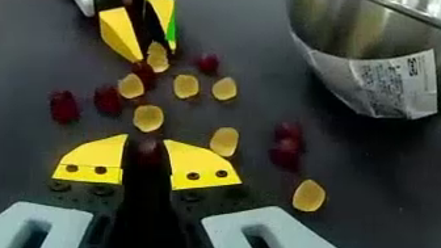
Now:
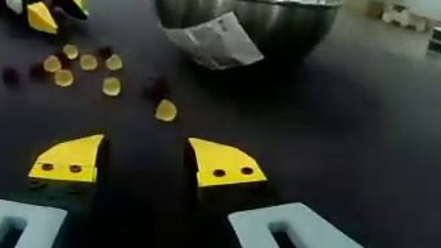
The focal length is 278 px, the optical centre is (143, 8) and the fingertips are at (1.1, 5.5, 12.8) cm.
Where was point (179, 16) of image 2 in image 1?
[327, 28]
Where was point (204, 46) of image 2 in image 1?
[370, 88]
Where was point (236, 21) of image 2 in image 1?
[432, 64]
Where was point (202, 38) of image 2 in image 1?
[373, 77]
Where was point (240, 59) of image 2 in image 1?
[409, 112]
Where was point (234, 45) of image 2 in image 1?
[414, 94]
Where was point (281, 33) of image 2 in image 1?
out of view
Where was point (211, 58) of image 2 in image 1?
[369, 103]
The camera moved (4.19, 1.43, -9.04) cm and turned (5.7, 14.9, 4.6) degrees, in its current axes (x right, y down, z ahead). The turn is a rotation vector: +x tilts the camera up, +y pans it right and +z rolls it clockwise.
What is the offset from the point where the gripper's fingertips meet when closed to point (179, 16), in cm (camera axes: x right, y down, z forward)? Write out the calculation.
Same point in image 1: (327, 28)
Lens distortion: too large to triangulate
Estimated depth: about 23.1 cm
Right of the camera = (x - centre x) * depth / focal length = (179 - 143) * 23.1 / 278 = 3.0 cm
Down from the camera = (y - centre y) * depth / focal length = (16 - 8) * 23.1 / 278 = 0.7 cm
From the fingertips = (right, down, depth) - fingertips = (3.0, 0.7, 23.1) - (1.1, 5.5, 12.8) = (1.9, -4.8, 10.3) cm
Is that point where the fingertips would close? no
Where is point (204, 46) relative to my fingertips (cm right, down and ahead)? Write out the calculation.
Same point in image 1: (370, 88)
Lens distortion: too large to triangulate
Estimated depth: about 21.7 cm
Right of the camera = (x - centre x) * depth / focal length = (204 - 143) * 21.7 / 278 = 4.8 cm
Down from the camera = (y - centre y) * depth / focal length = (46 - 8) * 21.7 / 278 = 3.0 cm
From the fingertips = (right, down, depth) - fingertips = (4.8, 3.0, 21.7) - (1.1, 5.5, 12.8) = (3.7, -2.5, 8.9) cm
Is that point where the fingertips would close? no
